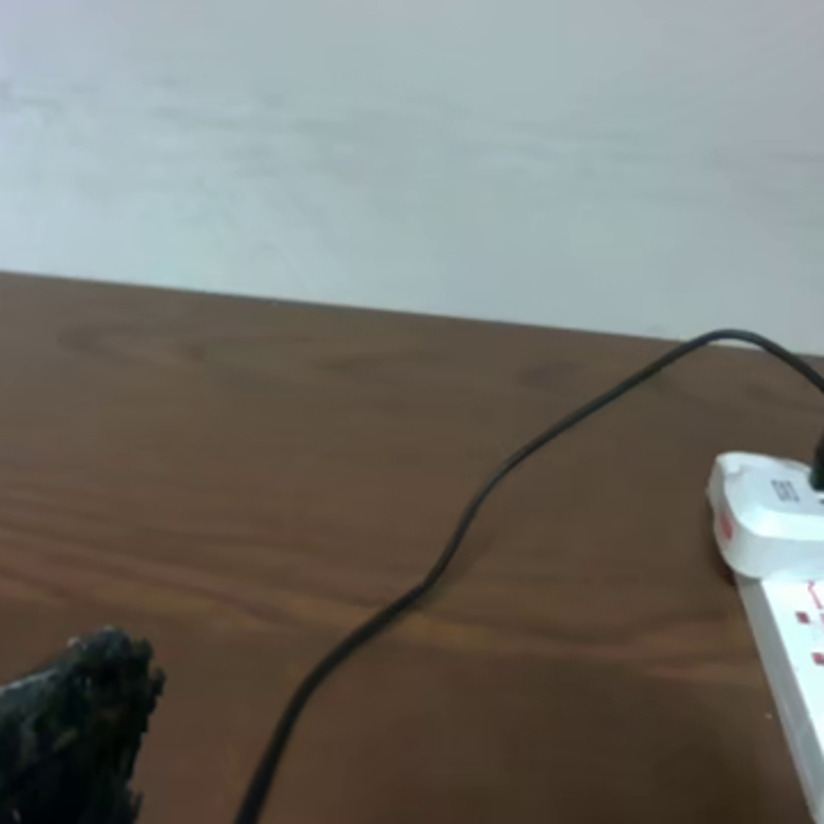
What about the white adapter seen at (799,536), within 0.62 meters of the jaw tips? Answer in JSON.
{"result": true}

